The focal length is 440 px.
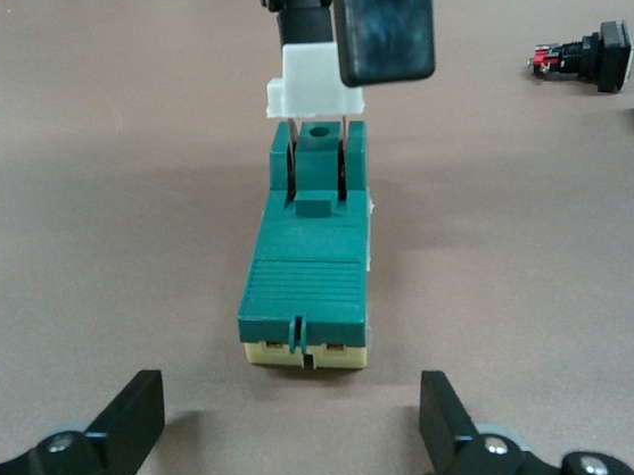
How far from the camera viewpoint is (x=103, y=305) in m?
0.191

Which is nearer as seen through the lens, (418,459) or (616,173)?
(418,459)

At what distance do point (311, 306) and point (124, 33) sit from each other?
44.7cm

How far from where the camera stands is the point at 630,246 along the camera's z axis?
0.199 m

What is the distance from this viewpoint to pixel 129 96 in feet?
1.140

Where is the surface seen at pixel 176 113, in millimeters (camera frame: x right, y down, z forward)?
(-103, -91, 321)

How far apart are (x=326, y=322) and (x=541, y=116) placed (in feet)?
0.765

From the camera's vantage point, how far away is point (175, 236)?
22.2cm

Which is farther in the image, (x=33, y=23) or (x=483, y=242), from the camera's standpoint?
(x=33, y=23)

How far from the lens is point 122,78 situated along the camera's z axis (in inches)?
14.71

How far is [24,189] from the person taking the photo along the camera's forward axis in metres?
0.260

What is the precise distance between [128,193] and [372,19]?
0.601 ft

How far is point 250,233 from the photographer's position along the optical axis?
0.724 feet

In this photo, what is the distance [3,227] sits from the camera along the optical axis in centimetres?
23.4

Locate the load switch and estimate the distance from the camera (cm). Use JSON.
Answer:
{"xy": [306, 260], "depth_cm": 16.3}

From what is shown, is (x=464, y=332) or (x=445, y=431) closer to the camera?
(x=445, y=431)

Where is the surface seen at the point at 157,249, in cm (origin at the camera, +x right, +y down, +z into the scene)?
(-7.8, 0.6, 21.6)

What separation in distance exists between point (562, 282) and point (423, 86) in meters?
0.199
